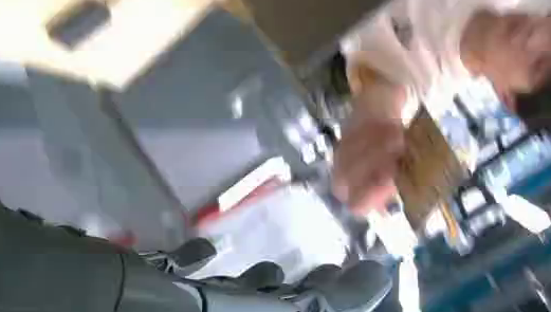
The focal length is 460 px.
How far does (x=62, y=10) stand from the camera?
0.564 meters

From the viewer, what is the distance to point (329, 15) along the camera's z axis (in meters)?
0.389

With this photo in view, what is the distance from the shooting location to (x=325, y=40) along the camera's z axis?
15.21 inches

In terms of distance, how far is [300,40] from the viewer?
0.394m
